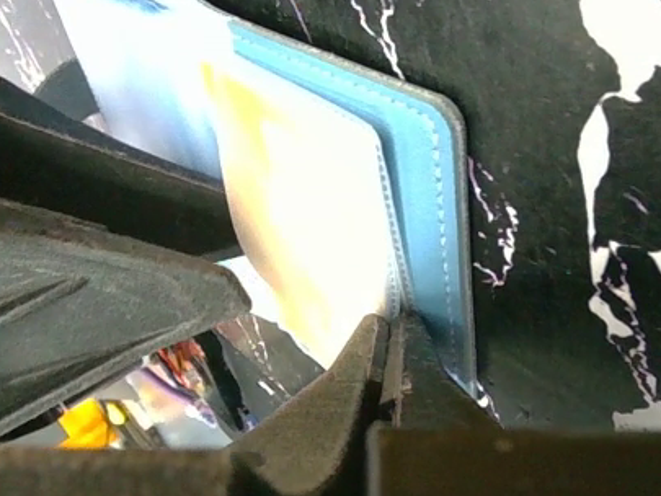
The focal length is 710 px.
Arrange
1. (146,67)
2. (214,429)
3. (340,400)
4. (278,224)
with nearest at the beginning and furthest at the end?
(340,400), (278,224), (146,67), (214,429)

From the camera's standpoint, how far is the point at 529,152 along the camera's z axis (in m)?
0.099

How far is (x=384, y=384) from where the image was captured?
0.103 m

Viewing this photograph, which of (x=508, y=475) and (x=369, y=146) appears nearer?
(x=508, y=475)

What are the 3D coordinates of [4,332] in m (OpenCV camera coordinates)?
(-0.073, 0.019, 0.171)

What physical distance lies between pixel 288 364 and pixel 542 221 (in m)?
0.157

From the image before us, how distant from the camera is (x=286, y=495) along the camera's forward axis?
44 millimetres

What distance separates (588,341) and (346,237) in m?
0.054

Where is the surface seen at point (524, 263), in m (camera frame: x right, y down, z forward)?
(0.032, 0.003, 0.113)

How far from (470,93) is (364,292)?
57mm

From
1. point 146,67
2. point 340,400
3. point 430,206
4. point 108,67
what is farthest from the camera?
point 108,67

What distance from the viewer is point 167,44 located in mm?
173

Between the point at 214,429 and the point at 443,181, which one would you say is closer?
the point at 443,181

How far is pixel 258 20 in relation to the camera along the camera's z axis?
0.474 ft

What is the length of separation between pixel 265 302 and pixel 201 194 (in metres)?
0.043

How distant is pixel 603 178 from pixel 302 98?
0.061 m

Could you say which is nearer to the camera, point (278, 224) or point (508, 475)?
point (508, 475)

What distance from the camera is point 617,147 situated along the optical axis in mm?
85

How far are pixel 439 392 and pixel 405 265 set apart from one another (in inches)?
1.63

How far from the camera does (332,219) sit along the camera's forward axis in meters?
0.144

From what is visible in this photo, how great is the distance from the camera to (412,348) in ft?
0.387

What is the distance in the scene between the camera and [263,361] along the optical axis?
271 mm

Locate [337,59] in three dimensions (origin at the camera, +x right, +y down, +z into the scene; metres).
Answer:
(0.001, -0.033, 0.125)
